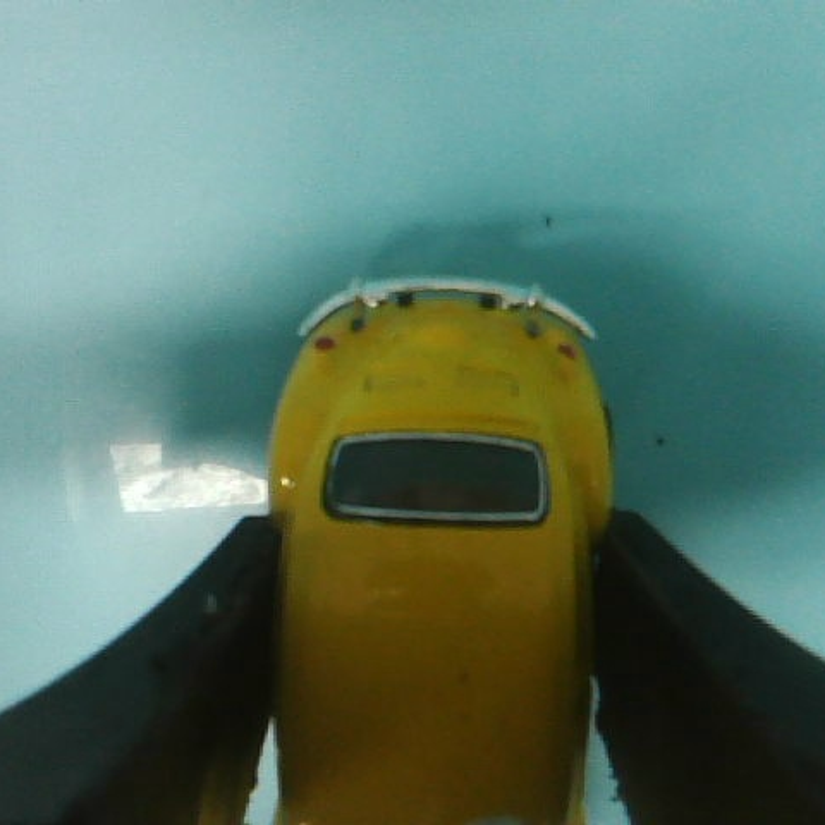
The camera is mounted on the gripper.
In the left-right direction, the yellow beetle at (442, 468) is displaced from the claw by 0.1 centimetres to the right.
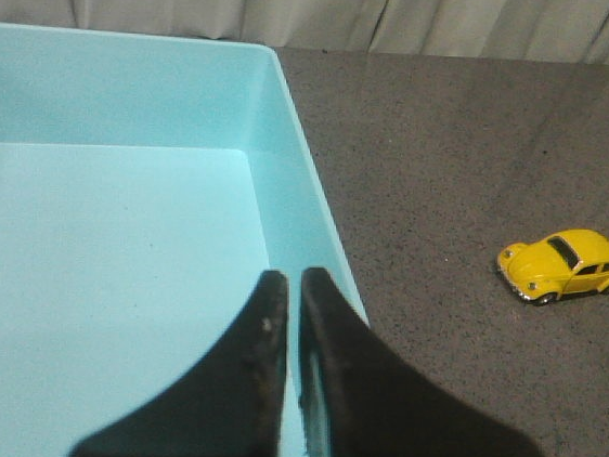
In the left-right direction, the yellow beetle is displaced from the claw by 21.6 centimetres to the right.
